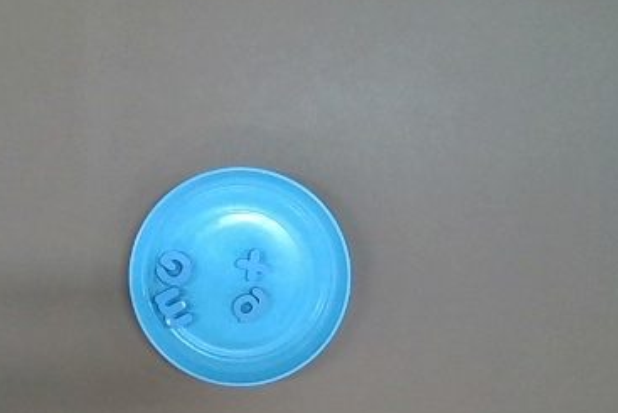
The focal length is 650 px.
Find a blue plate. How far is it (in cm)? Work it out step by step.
Pixel: (239, 267)
Opposite edges: (130, 276), (349, 276)
Apparent size = 349 - 130 = 219 px
Actual size ~ 19.6 cm
Distance = focal length * actual size / apparent size = 650 * 19.6 / 219 = 58.2 cm
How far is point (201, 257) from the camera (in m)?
0.600
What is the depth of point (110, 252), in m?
0.604
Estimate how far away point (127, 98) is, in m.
0.578
